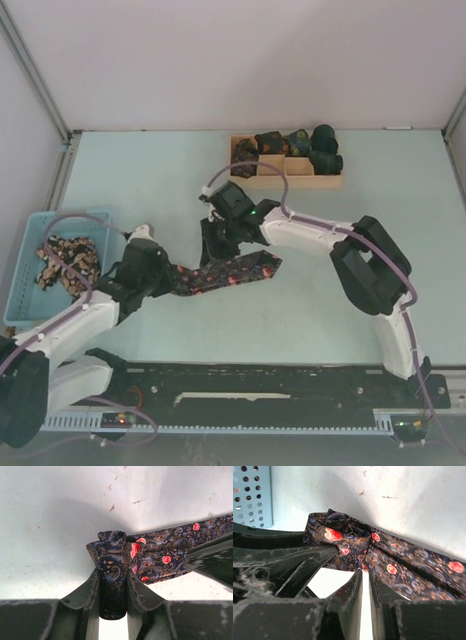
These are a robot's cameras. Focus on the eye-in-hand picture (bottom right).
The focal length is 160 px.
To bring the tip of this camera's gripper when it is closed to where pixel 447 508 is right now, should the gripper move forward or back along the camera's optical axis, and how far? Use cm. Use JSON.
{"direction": "back", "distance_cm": 2.4}

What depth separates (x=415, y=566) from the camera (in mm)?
161

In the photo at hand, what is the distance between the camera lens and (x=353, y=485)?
17.6cm

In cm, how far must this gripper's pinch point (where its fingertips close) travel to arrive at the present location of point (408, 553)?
5.2

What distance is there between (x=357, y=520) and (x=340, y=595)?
118 mm

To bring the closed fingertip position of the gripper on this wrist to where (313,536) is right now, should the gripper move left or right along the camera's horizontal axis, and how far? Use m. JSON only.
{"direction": "left", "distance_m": 0.053}

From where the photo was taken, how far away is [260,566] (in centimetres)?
14.0

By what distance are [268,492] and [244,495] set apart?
3.7 cm

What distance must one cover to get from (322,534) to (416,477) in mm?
105

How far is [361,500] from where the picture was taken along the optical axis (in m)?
0.18

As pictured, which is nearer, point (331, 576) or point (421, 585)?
point (421, 585)

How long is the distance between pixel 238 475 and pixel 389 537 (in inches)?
8.99

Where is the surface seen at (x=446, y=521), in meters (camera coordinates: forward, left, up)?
(0.129, -0.085, 0.028)

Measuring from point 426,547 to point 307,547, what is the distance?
0.12m

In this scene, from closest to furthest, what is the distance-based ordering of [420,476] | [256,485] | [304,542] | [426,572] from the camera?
[420,476] < [426,572] < [304,542] < [256,485]

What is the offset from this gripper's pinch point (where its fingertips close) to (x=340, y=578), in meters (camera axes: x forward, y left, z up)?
(0.115, 0.029, -0.025)

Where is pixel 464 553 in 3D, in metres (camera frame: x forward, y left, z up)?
(0.129, -0.102, -0.001)

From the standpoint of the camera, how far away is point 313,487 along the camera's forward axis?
0.715 feet

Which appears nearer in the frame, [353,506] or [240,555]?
[240,555]

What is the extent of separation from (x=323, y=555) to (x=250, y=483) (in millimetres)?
178

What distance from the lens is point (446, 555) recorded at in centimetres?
14.0

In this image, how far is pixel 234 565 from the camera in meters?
0.13

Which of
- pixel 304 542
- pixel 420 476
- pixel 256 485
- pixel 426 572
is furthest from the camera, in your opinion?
pixel 256 485

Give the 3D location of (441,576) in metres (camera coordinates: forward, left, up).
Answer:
(0.147, -0.092, -0.024)

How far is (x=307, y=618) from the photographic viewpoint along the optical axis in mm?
41

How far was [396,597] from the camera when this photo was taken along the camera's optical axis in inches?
3.14

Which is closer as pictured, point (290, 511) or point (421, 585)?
point (421, 585)
